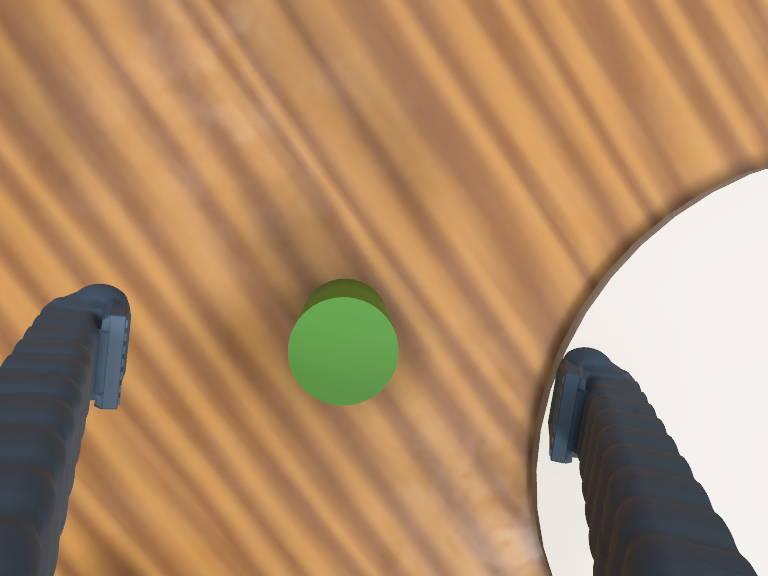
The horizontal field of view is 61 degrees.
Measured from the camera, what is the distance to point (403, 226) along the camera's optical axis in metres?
0.437

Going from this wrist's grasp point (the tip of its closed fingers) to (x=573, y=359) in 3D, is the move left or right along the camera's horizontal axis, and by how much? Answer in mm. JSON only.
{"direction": "right", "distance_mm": 101}

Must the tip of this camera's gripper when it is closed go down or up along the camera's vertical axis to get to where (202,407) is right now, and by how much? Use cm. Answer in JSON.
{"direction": "down", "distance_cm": 4.5}

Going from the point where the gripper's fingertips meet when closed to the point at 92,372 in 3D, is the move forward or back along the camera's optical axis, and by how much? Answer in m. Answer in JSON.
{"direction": "back", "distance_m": 0.073}

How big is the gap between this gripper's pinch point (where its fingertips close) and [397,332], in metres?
0.148

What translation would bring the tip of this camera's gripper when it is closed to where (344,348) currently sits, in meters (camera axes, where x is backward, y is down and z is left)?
(-0.054, -0.003, 0.004)

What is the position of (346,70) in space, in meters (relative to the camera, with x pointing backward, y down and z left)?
(-0.423, -0.141, 0.024)

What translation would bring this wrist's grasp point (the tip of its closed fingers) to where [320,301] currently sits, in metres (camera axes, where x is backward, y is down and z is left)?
(-0.052, -0.029, 0.017)

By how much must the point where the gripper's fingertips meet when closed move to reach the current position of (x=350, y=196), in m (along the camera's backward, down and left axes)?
(-0.133, -0.097, 0.004)

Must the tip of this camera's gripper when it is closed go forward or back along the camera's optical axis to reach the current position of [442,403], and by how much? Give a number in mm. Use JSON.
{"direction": "forward", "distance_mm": 154}

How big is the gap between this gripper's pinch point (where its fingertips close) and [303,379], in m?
0.062

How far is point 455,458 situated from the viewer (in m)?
0.460

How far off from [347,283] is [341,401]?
85mm

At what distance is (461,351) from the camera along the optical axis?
0.450 metres

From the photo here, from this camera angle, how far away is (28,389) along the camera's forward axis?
6.32 inches

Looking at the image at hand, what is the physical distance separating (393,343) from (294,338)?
54mm

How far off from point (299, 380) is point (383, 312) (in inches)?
2.32

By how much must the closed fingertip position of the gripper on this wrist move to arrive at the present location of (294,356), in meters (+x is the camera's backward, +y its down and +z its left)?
(-0.053, 0.001, 0.031)

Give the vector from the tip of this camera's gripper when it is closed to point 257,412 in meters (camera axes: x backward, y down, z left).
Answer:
(-0.148, 0.049, 0.069)

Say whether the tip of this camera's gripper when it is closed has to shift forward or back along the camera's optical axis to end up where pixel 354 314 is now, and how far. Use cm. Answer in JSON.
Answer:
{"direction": "forward", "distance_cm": 5.2}
